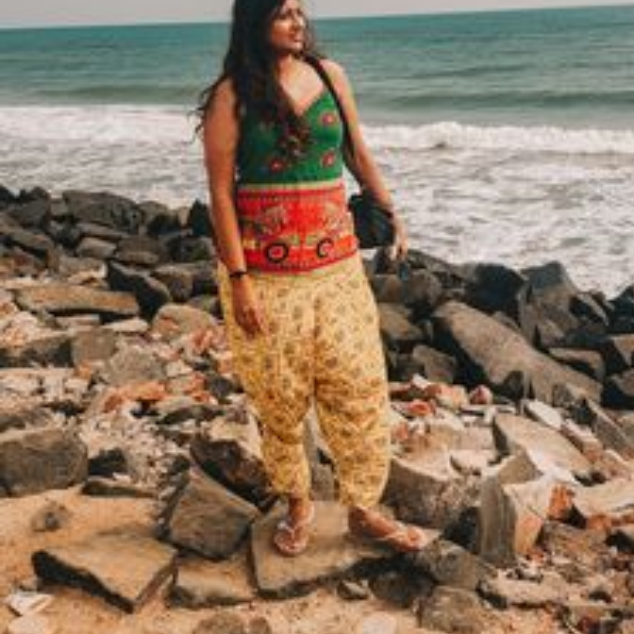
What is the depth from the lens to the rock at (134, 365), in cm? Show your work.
Edge pixels: (104, 368), (164, 368)
Physical size across the view ≈ 34.2 cm
Size in pixels = 164 - 104 = 60 px
Focal length ≈ 1140 px
Depth = focal length · physical size / size in pixels = 1140 · 34.2 / 60 = 649.8 cm
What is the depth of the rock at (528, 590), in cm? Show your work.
Edge pixels: (479, 587), (567, 596)
Physical size across the view ≈ 31.0 cm
Size in pixels = √((567 - 479)² + (596 - 587)²) = 88 px
Depth = focal length · physical size / size in pixels = 1140 · 31.0 / 88 = 401.6 cm
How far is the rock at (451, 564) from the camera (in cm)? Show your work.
Edge pixels: (422, 548), (479, 586)
Physical size across the view ≈ 23.8 cm
Size in pixels = √((479 - 422)² + (586 - 548)²) = 69 px
Depth = focal length · physical size / size in pixels = 1140 · 23.8 / 69 = 393.2 cm
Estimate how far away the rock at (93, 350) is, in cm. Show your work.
Edge pixels: (70, 347), (117, 347)
Physical size across the view ≈ 28.3 cm
Size in pixels = 117 - 70 = 47 px
Depth = focal length · physical size / size in pixels = 1140 · 28.3 / 47 = 686.4 cm
